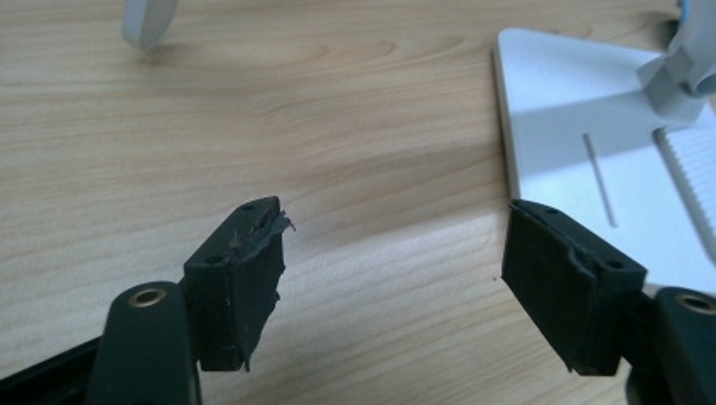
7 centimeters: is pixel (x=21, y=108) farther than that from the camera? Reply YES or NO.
YES
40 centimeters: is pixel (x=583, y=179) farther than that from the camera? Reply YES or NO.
NO
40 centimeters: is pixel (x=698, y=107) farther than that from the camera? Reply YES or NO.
NO
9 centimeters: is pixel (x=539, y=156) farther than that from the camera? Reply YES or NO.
YES
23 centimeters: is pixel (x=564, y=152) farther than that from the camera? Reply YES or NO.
NO
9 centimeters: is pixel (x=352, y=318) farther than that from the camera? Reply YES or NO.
YES
